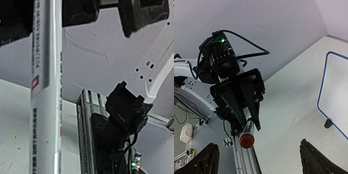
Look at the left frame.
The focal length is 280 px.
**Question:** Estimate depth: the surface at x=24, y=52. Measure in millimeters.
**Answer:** ~695 millimetres

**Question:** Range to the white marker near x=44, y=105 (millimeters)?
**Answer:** ~89 millimetres

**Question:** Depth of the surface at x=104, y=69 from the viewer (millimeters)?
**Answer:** ~755 millimetres

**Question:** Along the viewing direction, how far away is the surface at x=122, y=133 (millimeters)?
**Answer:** ~580 millimetres

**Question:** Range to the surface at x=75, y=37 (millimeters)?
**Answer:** ~697 millimetres

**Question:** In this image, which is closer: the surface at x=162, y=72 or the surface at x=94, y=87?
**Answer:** The surface at x=162, y=72

